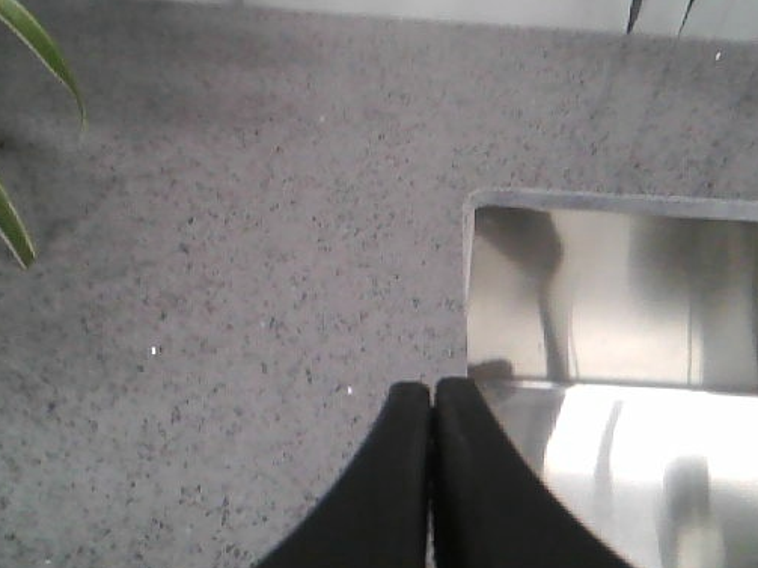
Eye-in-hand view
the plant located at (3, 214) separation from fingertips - 31.7 cm
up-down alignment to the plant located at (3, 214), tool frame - 4.6 cm down
